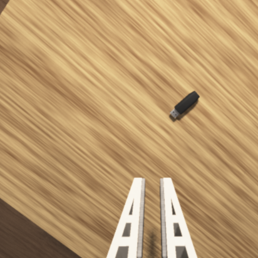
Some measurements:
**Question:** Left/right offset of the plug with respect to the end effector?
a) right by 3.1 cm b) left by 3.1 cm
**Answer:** a) right by 3.1 cm

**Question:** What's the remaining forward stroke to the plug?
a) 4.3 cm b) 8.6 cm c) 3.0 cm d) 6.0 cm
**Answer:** b) 8.6 cm

